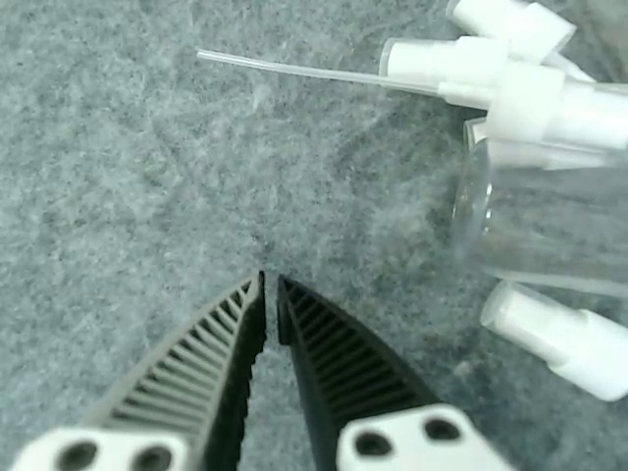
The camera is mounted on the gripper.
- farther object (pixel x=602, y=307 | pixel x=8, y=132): pixel x=8, y=132
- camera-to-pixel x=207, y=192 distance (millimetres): 155
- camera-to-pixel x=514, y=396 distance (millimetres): 135
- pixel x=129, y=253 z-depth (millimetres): 153
